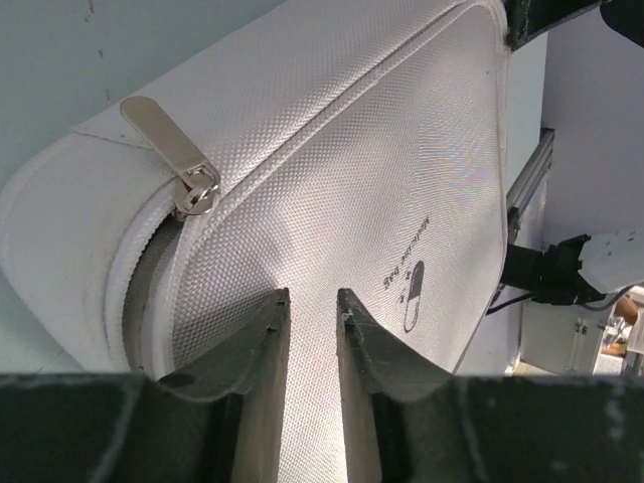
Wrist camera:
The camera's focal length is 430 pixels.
Estimate the distance between the camera and the surface at column 100, row 309. [meters]
0.106 meters

Estimate the distance between the camera and the surface at column 342, row 187. [meters]
0.158 meters

Estimate the distance between the camera and the surface at column 60, row 188. [meters]
0.131 meters

Estimate the distance between the camera and the surface at column 92, row 189. [meters]
0.121 meters

